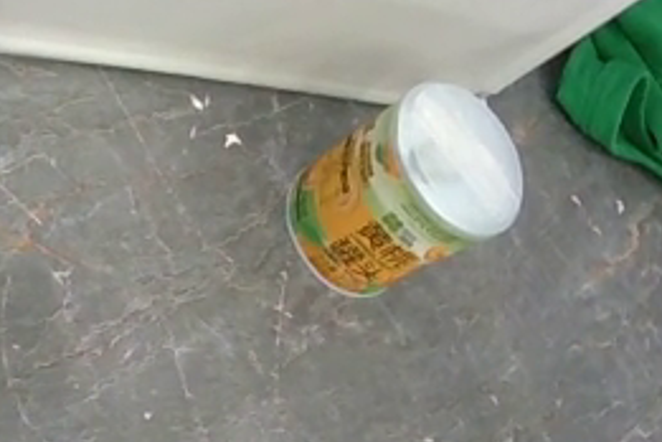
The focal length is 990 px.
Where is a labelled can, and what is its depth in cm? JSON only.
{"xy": [424, 181], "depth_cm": 42.7}
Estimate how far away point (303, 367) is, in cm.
46.9
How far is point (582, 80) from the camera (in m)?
0.636
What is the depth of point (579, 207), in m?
0.631
